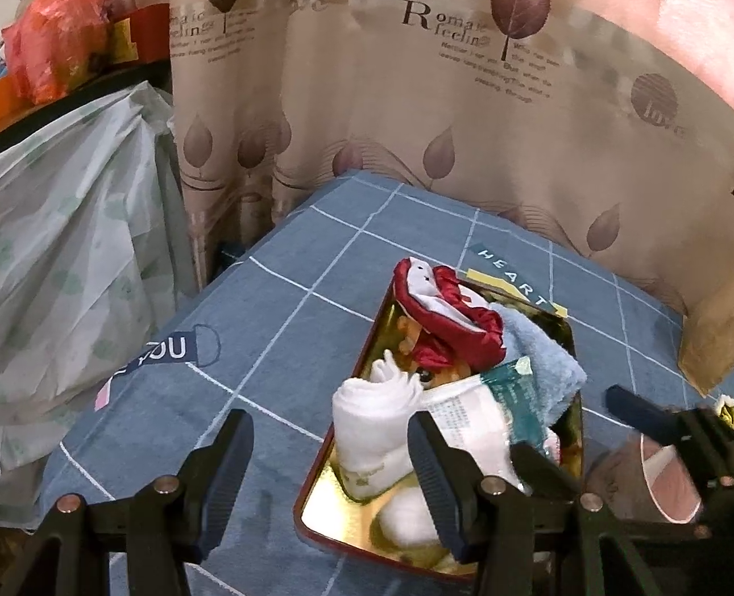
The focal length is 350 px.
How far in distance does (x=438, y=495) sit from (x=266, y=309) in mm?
254

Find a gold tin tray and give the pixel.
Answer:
(326,505)

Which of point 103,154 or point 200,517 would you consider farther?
point 103,154

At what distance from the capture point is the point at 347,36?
1.304 feet

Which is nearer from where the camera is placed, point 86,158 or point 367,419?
point 367,419

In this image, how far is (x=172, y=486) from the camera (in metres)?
0.065

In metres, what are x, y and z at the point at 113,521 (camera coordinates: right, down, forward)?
(-0.058, 0.052, 0.053)

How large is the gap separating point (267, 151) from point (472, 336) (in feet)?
1.888

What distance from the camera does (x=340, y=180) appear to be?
1.692ft

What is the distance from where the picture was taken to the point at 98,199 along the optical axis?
1.492 feet

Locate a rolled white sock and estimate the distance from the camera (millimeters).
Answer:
[376,414], 173 millimeters

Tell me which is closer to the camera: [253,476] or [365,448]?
[365,448]

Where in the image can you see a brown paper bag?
(728, 323)

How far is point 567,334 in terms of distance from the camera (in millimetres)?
283

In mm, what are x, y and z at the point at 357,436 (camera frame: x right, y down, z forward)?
(-4, 73, 174)

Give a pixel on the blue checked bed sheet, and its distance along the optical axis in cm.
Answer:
(279, 306), 31.2 cm

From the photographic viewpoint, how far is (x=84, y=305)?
0.477 m

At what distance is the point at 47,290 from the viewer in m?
0.421

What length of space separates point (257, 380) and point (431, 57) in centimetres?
45.7

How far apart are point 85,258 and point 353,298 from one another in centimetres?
50.0

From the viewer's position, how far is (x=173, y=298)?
71.3 cm

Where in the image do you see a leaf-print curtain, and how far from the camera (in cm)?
[450,101], 42.7 cm

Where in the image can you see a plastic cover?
(6,283)
